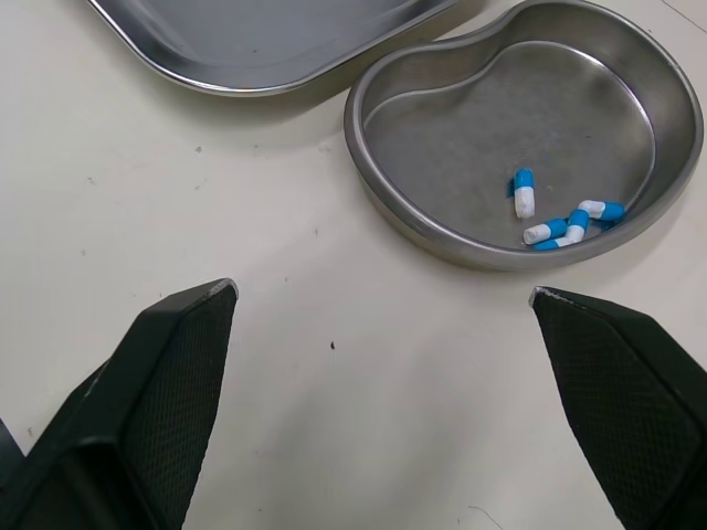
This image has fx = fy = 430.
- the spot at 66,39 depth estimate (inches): 7
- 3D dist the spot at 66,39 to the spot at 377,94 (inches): 6
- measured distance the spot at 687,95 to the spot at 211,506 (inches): 10
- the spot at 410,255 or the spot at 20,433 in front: spot at 20,433
